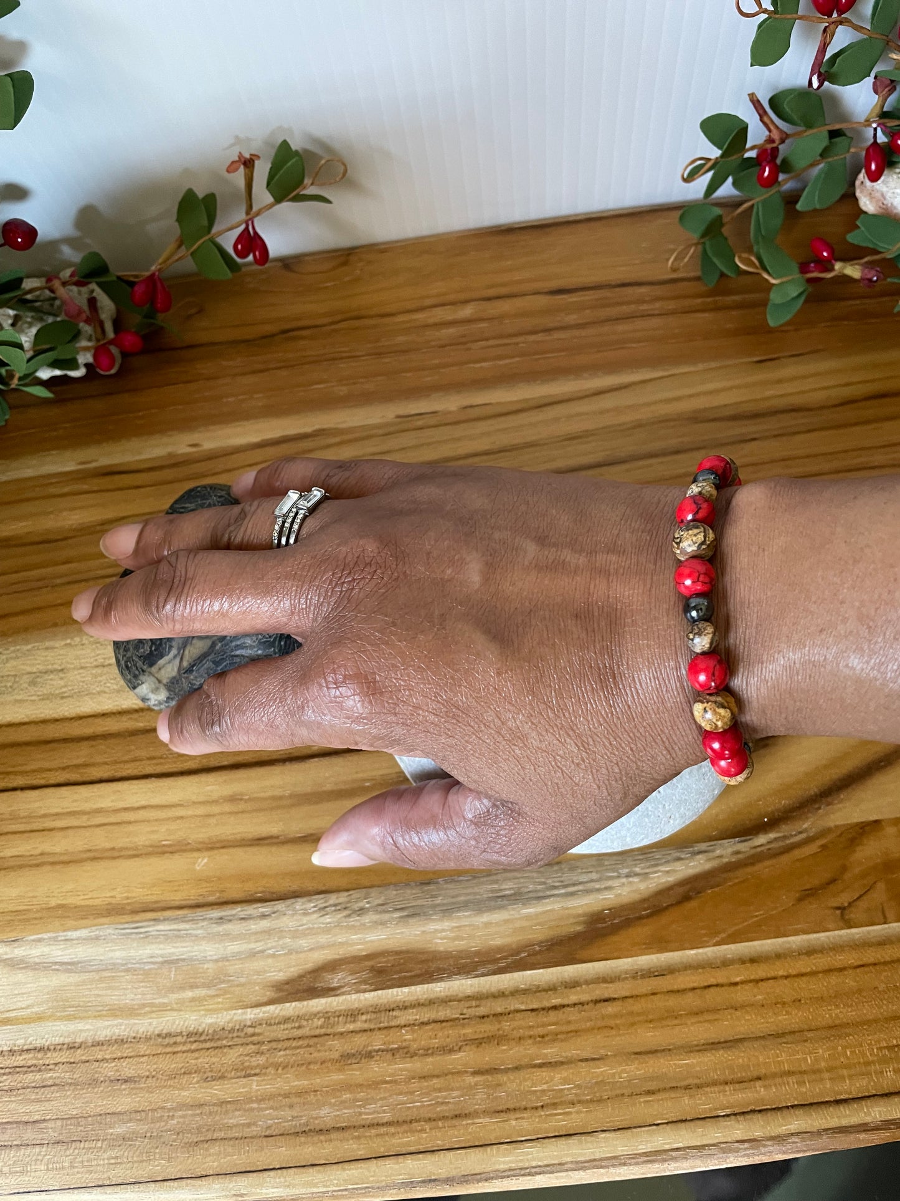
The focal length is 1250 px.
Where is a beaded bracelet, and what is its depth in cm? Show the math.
Location: (701, 625)
Endpoints: (699, 464), (727, 783)
Apparent size = √((727 − 699)² + (783 − 464)²) = 320 px
True size ≈ 6.6 cm
Depth = focal length × true size / apparent size = 1250 × 6.6 / 320 = 25.8 cm
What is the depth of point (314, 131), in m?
0.344
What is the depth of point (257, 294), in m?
0.375
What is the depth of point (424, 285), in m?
0.370
